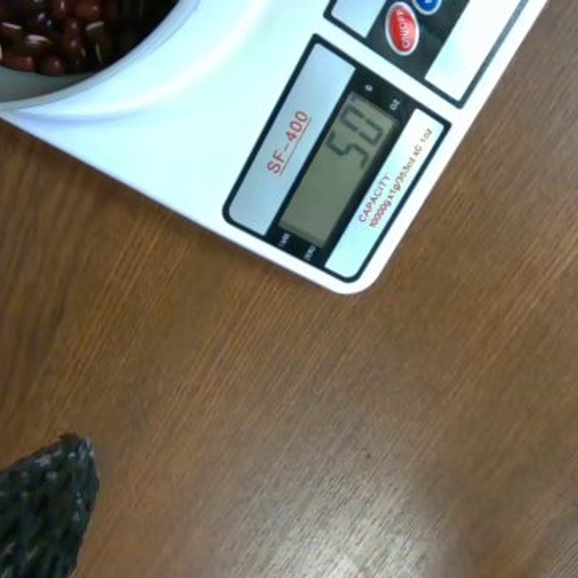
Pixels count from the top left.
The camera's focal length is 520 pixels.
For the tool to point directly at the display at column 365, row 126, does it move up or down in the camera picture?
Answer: Should be up.
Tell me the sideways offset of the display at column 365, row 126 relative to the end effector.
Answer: Maybe 0.006 m to the right.
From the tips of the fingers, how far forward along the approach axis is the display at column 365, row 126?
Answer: 0.114 m or so.
